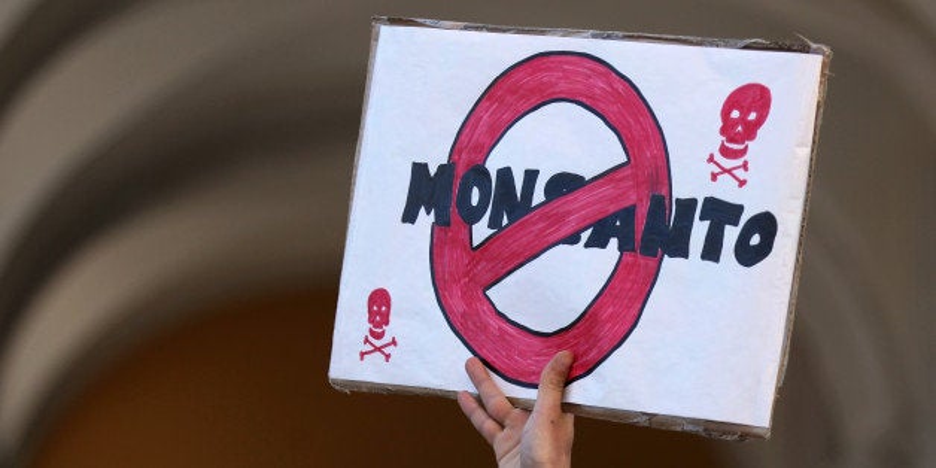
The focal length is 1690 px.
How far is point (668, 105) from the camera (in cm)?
148.4
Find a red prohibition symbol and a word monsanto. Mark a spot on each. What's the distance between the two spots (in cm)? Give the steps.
Red prohibition symbol: pixel (553, 219), depth ≈ 150.2 cm
Word monsanto: pixel (601, 231), depth ≈ 149.2 cm
Offset across the image ≈ 4.3 cm
Depth offset = 150.2 - 149.2 = 1.0 cm
Distance = sqrt(offset across the image^2 + depth offset^2) = sqrt(4.3^2 + 1.0^2) = 4.4 cm
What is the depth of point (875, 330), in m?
1.987
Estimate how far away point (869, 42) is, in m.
1.915
